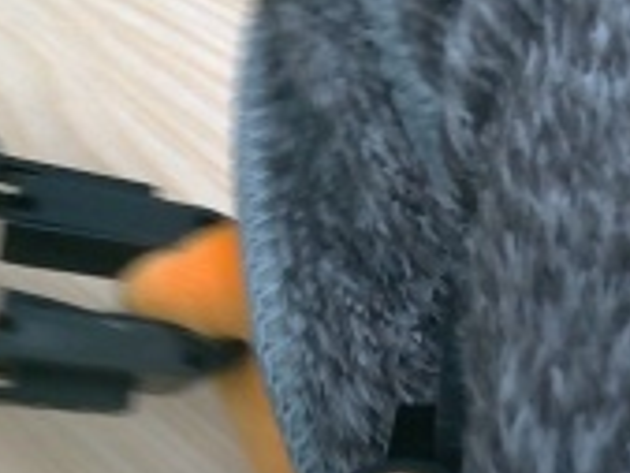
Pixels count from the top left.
Pixel column 512, row 247 has a depth from the camera of 7.3 centimeters.
The estimated depth of pixel column 527, row 299 from the camera is 7.0 centimeters.
Pixel column 549, row 68 has a depth from the camera of 8.0 centimeters.
As far as I can tell, pixel column 173, row 467 is 20.5 centimeters from the camera.
